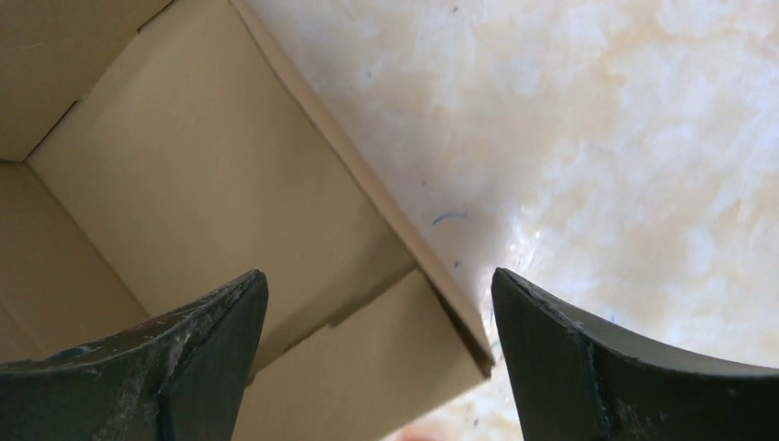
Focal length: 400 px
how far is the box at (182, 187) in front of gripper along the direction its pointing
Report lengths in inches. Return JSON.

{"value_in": 3.7}

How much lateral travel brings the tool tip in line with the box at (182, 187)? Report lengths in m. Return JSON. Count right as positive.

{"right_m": -0.124}

